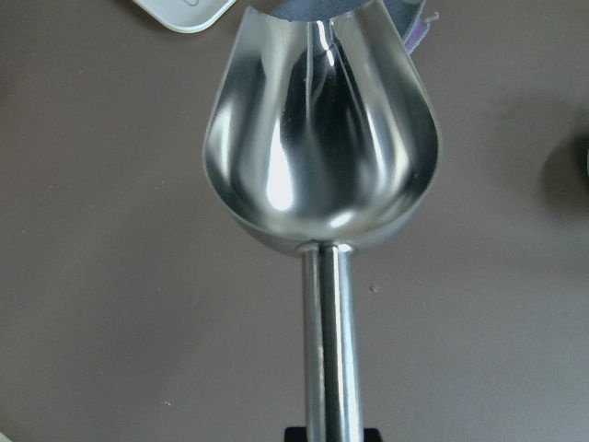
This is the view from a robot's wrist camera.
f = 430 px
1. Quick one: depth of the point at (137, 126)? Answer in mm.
385 millimetres
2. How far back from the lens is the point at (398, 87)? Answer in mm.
151 millimetres
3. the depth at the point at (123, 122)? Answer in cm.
38.5 centimetres
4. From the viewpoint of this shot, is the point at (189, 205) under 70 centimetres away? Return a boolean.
true
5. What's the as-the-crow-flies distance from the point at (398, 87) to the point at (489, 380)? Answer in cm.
30.9 centimetres
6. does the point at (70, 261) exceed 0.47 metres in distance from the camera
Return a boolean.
false
